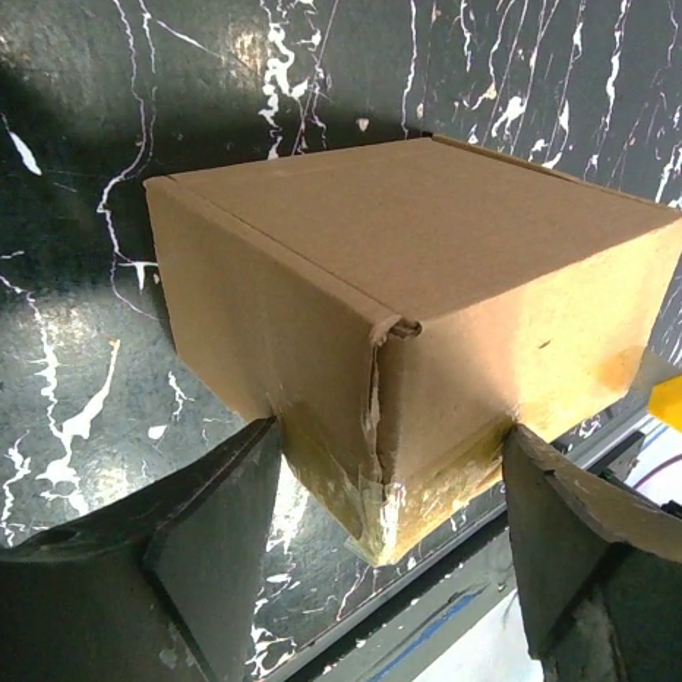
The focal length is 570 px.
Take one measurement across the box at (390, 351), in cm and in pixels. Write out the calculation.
Real span ≈ 13.3 cm
Edge pixels: (204, 381), (657, 309)
Apparent span = √((657 - 204)² + (381 - 309)²) = 459 px
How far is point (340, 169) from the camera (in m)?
0.168
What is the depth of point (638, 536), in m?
0.073
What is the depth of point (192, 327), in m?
0.161
